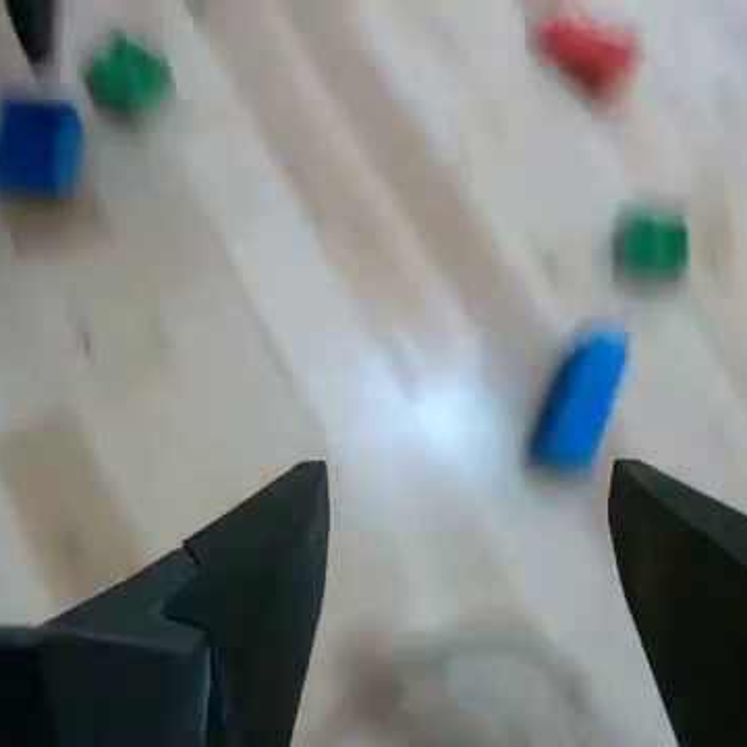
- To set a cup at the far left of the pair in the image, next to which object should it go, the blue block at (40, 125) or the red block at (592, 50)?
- The blue block.
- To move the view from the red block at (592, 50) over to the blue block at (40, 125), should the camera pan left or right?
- Left.
